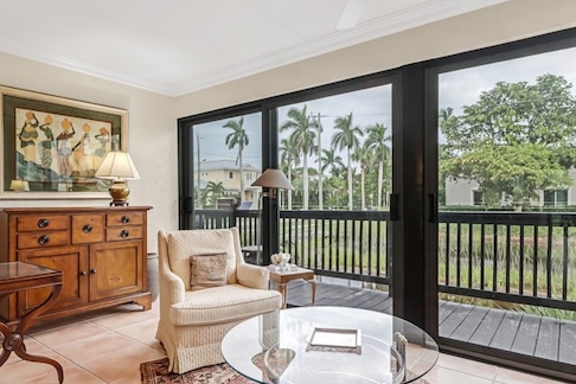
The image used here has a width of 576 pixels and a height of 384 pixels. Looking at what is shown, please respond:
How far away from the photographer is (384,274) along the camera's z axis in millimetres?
3056

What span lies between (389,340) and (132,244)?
277 centimetres

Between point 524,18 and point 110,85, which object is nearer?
point 524,18

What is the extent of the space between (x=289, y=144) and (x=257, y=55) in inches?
35.1

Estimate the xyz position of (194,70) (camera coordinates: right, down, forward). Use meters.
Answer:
(-0.99, -1.30, 4.07)

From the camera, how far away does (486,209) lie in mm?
2565

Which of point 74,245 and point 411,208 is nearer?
point 411,208

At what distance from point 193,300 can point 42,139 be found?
7.82 ft

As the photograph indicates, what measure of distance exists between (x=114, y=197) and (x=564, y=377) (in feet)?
13.0

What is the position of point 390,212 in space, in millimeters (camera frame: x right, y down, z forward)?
(821, 168, 2861)

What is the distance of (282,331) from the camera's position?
1.93 metres

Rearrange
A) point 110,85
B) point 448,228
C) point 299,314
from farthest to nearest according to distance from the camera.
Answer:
point 110,85, point 448,228, point 299,314

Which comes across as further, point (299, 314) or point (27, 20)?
point (27, 20)

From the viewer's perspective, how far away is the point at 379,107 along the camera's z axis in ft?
10.0

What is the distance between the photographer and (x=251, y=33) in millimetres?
3154

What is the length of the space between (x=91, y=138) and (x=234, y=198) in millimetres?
1570

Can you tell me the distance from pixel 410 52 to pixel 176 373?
2.80 meters

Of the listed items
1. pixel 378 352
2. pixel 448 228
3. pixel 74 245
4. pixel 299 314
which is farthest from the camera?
pixel 74 245

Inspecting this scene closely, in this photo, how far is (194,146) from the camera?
4.70m

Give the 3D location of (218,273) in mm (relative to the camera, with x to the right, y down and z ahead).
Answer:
(-532, 634, 2844)

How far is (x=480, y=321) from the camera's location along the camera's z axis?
8.57ft

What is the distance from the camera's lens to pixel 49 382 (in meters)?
2.25

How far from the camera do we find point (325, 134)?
3460 mm
